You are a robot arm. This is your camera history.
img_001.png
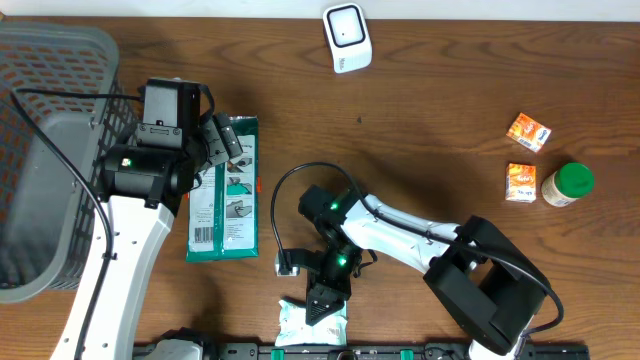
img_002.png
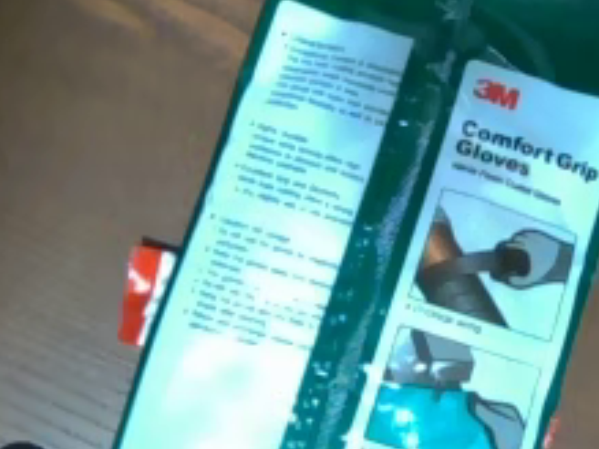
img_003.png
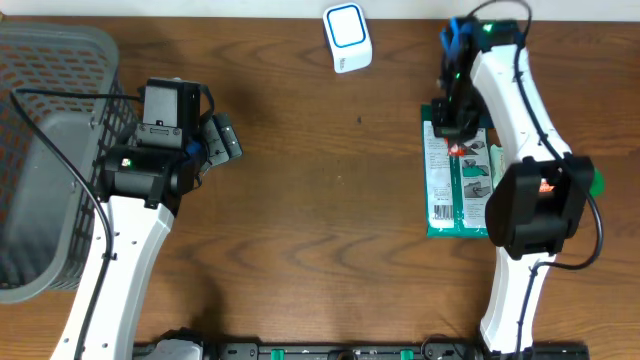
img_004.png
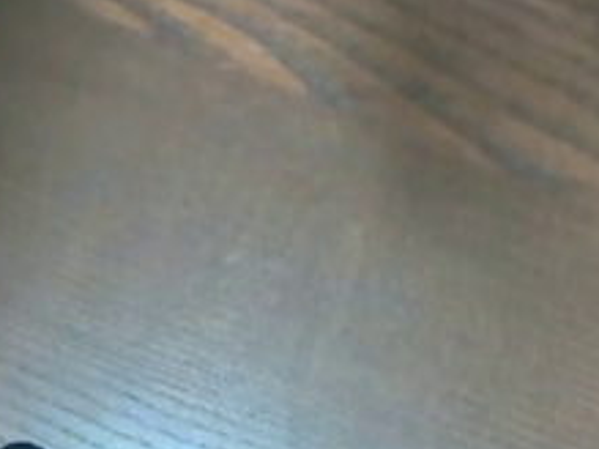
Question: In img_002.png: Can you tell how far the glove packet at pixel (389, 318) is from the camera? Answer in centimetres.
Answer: 29.5 cm

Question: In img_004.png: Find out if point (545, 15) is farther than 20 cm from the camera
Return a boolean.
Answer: true

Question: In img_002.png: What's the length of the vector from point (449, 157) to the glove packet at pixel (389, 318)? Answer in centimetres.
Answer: 5.8 cm

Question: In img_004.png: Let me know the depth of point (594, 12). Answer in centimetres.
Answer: 32.7 cm

